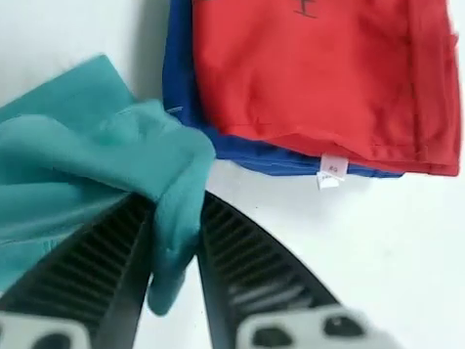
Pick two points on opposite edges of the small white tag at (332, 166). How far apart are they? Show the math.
True size ~ 1.4 cm
Edges: (321, 164), (346, 169)
Size in pixels = sqrt((346 - 321)**2 + (169 - 164)**2) = 25 px
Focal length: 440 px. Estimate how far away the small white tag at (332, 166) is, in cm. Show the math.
Depth = focal length * true size / size in pixels = 440 * 1.4 / 25 = 24.6 cm
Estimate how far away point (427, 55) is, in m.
0.26
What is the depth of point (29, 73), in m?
0.29
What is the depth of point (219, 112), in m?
0.23
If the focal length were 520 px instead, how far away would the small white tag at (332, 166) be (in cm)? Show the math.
Depth = focal length * true size / size in pixels = 520 * 1.4 / 25 = 29.1 cm
